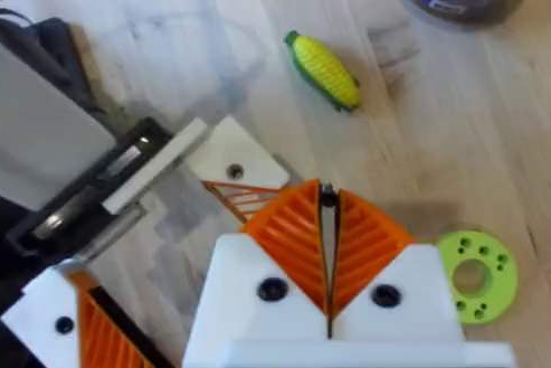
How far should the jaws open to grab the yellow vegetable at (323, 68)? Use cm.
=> 3.6 cm
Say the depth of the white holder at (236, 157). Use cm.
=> 25.3 cm
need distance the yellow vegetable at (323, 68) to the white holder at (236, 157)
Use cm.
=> 18.3 cm
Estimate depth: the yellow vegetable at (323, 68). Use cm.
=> 39.6 cm
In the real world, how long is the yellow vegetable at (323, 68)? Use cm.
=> 9.9 cm
